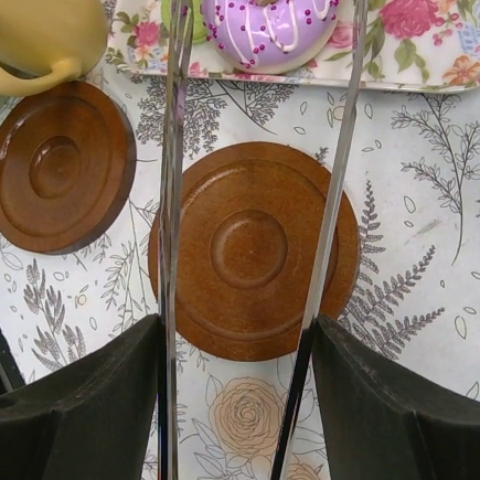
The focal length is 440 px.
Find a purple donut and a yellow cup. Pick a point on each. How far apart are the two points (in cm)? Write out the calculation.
Purple donut: at (276, 38), depth ~ 19.7 cm
Yellow cup: at (50, 39), depth ~ 23.4 cm
Offset in the image plane ~ 12.2 cm
Depth offset = 23.4 - 19.7 = 3.7 cm
Straight-line distance = sqrt(offset in the image plane**2 + depth offset**2) = sqrt(12.2**2 + 3.7**2) = 12.7 cm
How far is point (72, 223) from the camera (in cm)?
25.6
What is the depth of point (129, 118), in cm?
26.2
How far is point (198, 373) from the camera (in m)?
0.228
